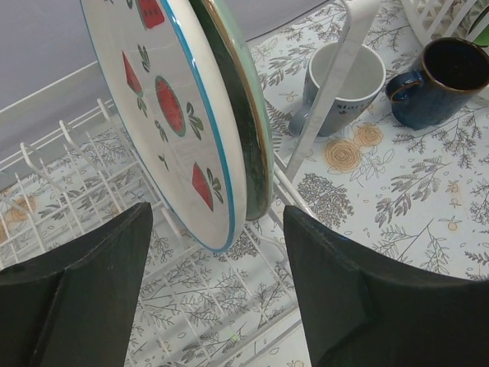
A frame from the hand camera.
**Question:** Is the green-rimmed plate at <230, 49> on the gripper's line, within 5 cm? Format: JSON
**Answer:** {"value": false}

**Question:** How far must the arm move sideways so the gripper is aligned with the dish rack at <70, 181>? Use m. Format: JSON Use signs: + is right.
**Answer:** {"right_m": -0.166}

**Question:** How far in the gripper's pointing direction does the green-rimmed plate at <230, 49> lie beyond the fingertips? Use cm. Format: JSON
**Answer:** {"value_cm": 2.2}

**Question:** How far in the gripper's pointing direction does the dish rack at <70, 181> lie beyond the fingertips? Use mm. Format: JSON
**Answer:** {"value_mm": 138}

